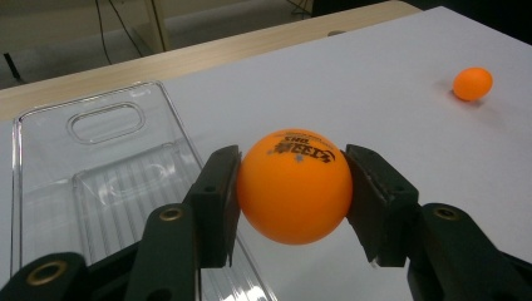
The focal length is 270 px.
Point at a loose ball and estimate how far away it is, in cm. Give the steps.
Pixel: (472, 83)
Edges: (472, 68), (472, 100)
Apparent span = 100 - 68 = 32 px
Actual span ≈ 4.0 cm
Distance = focal length * actual span / apparent span = 270 * 4.0 / 32 = 33.8 cm
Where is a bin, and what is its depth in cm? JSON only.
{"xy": [101, 163], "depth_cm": 25.4}
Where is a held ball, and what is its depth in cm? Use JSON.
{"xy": [292, 186], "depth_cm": 7.3}
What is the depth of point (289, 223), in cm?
7.7
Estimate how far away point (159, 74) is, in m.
0.384
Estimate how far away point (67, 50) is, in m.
1.538
